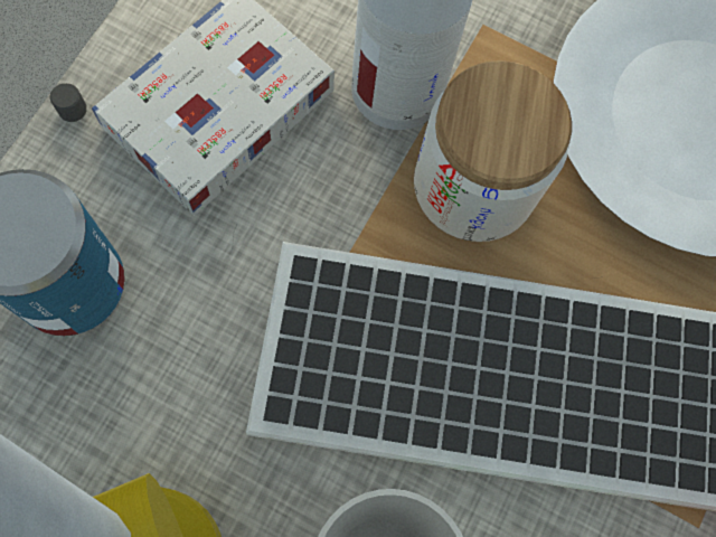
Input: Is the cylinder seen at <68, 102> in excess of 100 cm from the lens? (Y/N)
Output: N
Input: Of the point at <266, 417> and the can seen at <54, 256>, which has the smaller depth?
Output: the can seen at <54, 256>
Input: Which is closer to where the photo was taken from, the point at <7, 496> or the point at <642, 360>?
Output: the point at <7, 496>
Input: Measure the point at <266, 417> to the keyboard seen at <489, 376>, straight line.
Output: approx. 14.5 cm
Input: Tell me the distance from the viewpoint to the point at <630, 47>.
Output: approx. 63.2 cm
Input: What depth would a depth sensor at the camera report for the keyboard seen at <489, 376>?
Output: approx. 54.3 cm
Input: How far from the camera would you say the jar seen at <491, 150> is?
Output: approx. 49.5 cm
